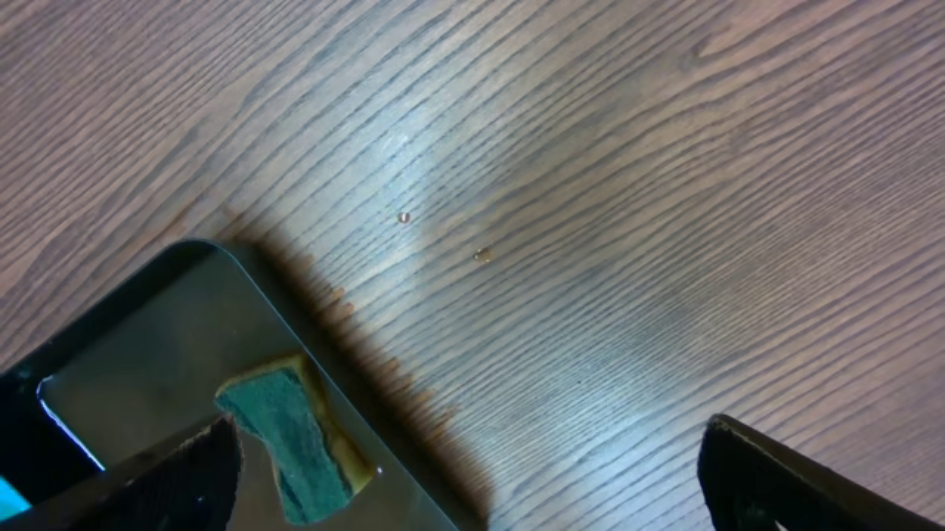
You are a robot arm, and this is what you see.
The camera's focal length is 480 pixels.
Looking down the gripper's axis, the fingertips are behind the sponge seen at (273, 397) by 13 cm.
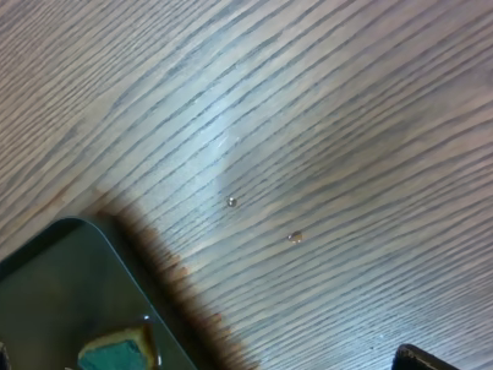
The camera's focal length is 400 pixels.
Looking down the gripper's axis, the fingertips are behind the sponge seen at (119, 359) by 14 cm.
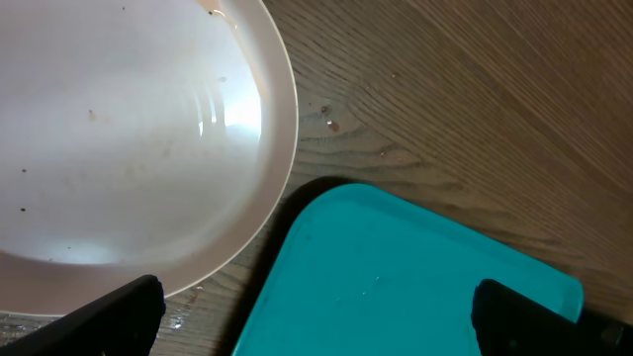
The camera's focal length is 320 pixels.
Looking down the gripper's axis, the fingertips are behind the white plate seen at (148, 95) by 10 cm.
